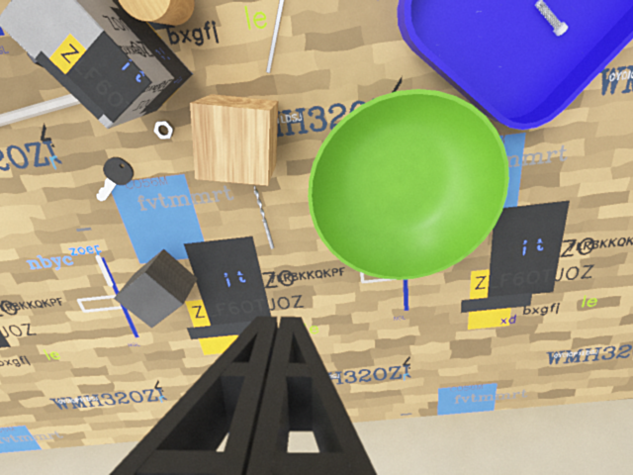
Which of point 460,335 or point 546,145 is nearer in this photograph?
point 546,145

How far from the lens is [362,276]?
1.227ft

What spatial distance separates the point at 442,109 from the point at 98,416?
1.699ft

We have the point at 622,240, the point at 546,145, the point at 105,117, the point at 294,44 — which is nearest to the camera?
the point at 105,117

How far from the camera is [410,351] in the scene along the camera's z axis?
0.417 metres

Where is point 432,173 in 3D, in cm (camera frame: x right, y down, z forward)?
(10.0, -5.5, 32.1)

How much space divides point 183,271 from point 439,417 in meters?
0.492

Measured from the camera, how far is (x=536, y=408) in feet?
1.986

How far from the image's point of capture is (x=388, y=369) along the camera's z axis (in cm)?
43.0

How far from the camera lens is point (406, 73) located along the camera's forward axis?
290 millimetres

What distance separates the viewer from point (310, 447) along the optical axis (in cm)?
60.2

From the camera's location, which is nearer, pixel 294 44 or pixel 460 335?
pixel 294 44

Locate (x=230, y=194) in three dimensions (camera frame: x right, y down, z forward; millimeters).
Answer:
(-76, -38, 338)

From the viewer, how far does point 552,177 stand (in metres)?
0.325

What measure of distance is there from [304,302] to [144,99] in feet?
0.766

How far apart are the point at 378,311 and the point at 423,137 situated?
0.183 m

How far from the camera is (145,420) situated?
474mm
